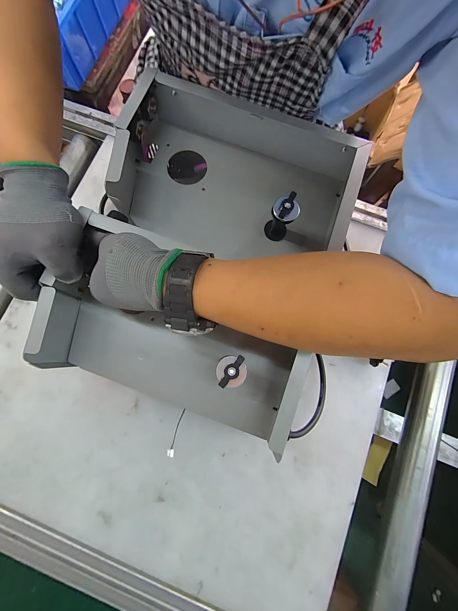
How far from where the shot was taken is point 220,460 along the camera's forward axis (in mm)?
360

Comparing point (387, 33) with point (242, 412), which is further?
point (242, 412)

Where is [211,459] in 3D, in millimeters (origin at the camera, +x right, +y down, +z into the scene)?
(-26, 225, 360)

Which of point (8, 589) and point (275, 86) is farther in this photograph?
point (8, 589)

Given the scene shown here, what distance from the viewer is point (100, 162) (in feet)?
1.473

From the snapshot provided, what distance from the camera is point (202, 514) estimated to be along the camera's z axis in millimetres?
343

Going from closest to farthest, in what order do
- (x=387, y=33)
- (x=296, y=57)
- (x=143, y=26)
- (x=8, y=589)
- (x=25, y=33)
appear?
(x=387, y=33), (x=296, y=57), (x=25, y=33), (x=8, y=589), (x=143, y=26)

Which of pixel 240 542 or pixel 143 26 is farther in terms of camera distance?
pixel 143 26

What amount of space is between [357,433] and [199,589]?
0.970 feet

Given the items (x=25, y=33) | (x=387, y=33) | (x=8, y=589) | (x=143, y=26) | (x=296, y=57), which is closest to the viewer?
(x=387, y=33)

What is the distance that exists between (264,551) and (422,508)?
0.783ft

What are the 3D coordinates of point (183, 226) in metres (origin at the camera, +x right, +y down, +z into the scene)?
(-0.059, -0.101, 0.316)

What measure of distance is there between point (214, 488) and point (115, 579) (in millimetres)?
168

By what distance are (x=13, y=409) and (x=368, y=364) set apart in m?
0.538

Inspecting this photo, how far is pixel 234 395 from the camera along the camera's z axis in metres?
0.292

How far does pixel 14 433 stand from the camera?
1.175ft

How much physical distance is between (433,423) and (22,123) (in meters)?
0.640

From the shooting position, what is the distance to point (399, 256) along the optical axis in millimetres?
174

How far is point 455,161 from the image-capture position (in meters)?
0.128

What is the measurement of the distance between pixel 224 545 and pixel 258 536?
0.156ft

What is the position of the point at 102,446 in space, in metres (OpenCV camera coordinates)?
(-0.185, 0.207, 0.360)

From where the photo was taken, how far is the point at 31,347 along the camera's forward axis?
0.759 feet

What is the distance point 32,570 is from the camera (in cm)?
32.5
